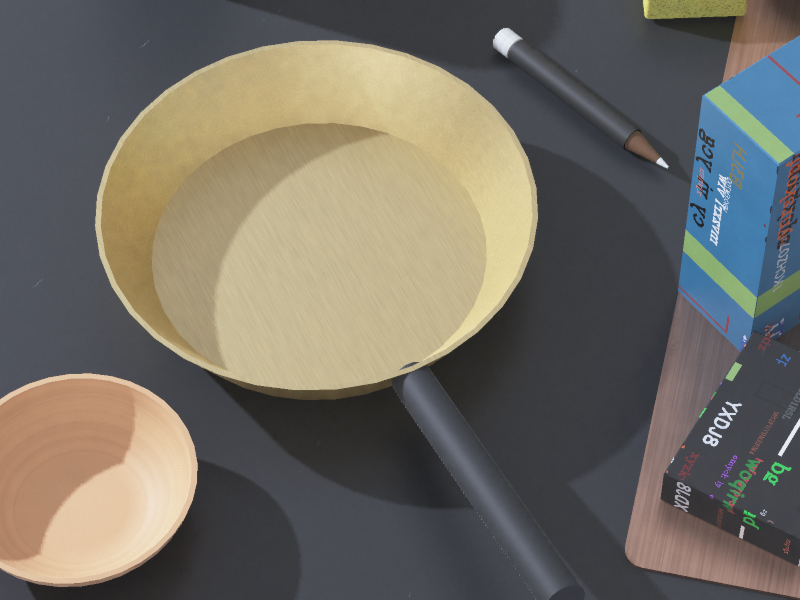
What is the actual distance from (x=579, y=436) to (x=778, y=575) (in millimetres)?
130

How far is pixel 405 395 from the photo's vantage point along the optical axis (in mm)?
1373

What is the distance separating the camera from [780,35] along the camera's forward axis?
156.6 cm

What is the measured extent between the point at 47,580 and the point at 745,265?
15.42 inches

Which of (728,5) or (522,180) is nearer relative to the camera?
(522,180)

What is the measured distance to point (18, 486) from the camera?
1385 mm

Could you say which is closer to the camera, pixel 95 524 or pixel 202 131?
pixel 95 524

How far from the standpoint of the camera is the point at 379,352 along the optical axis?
1434 millimetres

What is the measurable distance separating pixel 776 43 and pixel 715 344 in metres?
0.221

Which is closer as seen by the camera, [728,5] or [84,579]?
[84,579]

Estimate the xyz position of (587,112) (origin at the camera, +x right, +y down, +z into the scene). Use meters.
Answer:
(0.107, -0.107, 1.522)

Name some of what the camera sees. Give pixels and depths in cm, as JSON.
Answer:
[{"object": "bowl", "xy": [89, 479], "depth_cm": 138.8}]

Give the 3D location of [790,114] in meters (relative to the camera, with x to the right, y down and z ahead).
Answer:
(0.193, -0.092, 1.315)

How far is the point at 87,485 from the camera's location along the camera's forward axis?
1.386 metres

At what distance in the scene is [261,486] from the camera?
138.9cm

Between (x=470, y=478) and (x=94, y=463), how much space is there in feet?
0.682

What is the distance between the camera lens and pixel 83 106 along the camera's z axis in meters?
1.543

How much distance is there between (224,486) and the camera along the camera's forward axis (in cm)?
139.0
